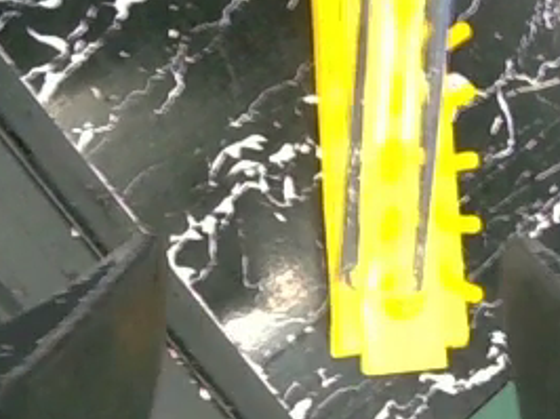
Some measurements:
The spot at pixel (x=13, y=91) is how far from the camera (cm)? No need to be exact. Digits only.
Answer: 46
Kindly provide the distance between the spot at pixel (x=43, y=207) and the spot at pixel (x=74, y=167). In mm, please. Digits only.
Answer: 27
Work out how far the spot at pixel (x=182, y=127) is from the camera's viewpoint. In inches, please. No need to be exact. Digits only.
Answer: 18
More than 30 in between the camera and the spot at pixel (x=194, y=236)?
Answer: no
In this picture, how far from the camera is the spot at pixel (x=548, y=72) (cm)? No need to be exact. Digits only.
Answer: 49
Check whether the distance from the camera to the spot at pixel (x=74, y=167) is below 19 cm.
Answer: no
